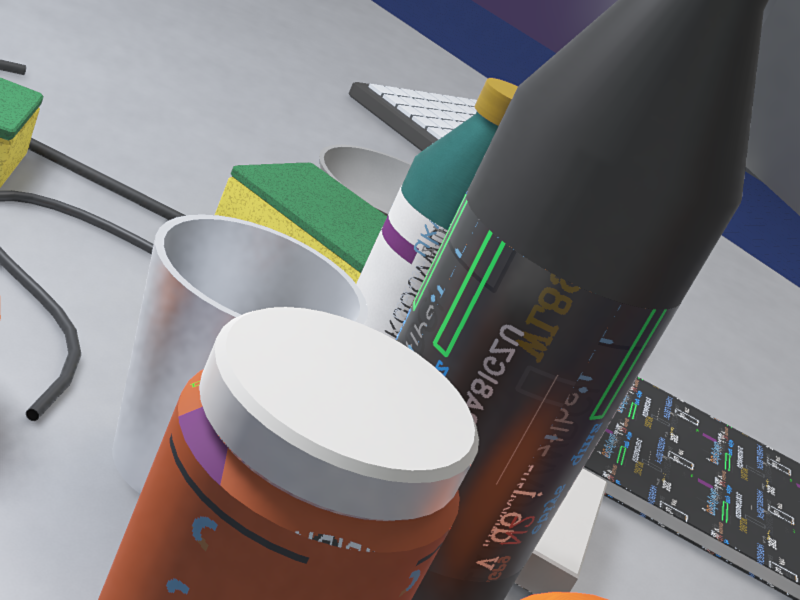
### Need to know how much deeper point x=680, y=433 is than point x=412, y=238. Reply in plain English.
Roughly 4.5in.

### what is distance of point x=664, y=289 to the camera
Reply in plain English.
Estimated at 13.2in.

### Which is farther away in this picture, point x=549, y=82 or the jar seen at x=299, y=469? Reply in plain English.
Point x=549, y=82, by depth.

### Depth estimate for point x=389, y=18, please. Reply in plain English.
About 51.4in from the camera.

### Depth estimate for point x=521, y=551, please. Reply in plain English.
Its depth is about 15.0in.

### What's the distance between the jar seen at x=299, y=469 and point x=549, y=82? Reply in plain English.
My estimate is 5.7in.

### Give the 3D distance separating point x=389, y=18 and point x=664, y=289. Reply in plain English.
It comes to 40.3in.

